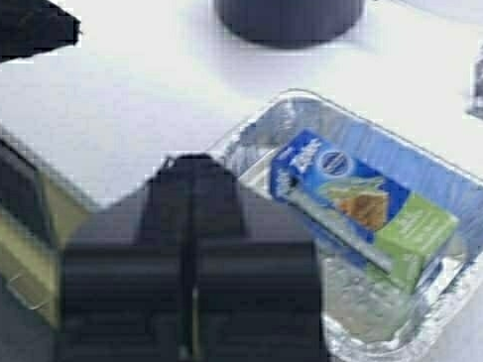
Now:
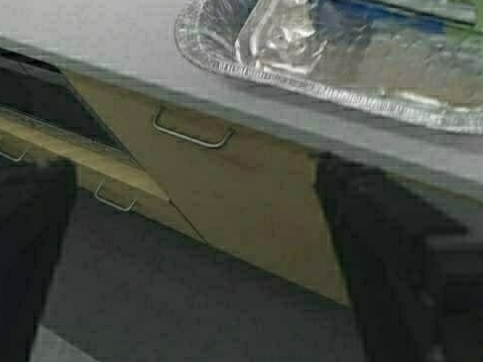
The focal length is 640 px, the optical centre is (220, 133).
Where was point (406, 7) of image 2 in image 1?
[342, 239]
